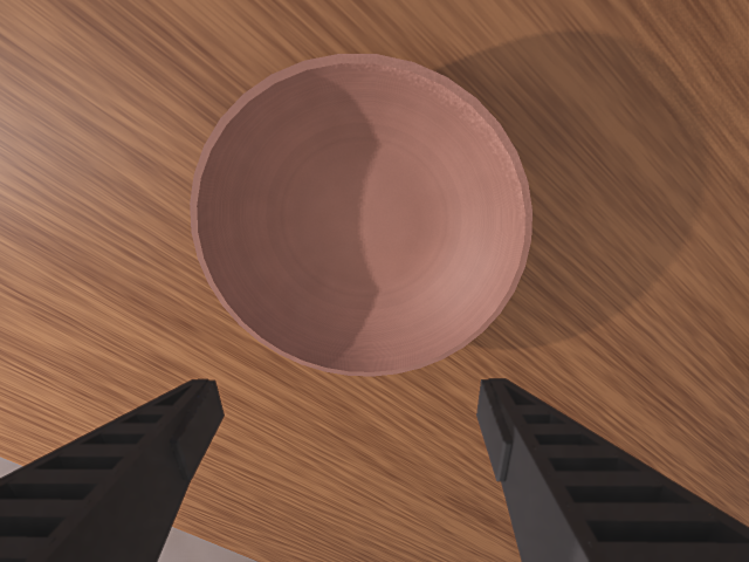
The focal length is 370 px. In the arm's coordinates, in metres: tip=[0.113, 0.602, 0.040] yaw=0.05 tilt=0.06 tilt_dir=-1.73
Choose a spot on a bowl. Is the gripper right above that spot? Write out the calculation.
Bowl: pixel (361, 214)
Where the gripper would land: (368, 238)
Gap right in the image ≈ -0.003 m
Gap up in the image ≈ 0.014 m
Image right, in the arm's axes = (cos(yaw), sin(yaw)) = (cos(0.05), sin(0.05)) = (0.999, 0.050)
Image up, in the arm's axes = (-sin(yaw), cos(yaw)) = (-0.050, 0.999)
Move = gap right × image right + gap up × image up = -0.003 × (0.999, 0.050) + 0.014 × (-0.050, 0.999) = (-0.004, 0.014) m
New position = tip + move = (0.113, 0.602) + (-0.004, 0.014) = (0.109, 0.616) m
Distance to move = √((-0.004)² + 0.014²) = 0.015 m
Lined up (within 0.02 m)? 0.015 < 0.02, so yes
